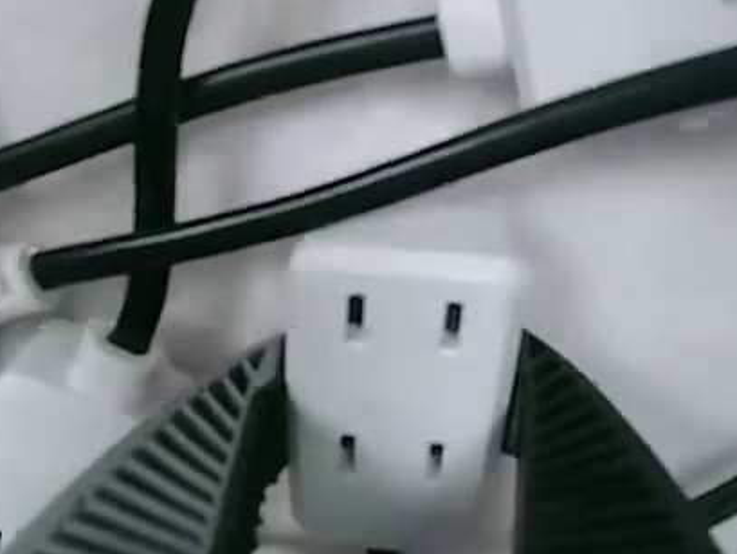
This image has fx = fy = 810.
Q1. How wide do my fingers need to spread to hold the white outlet block? I need it in metres.
A1. 0.028 metres

Q2. depth from camera for the white outlet block
I need it in metres.
A2. 0.105 metres

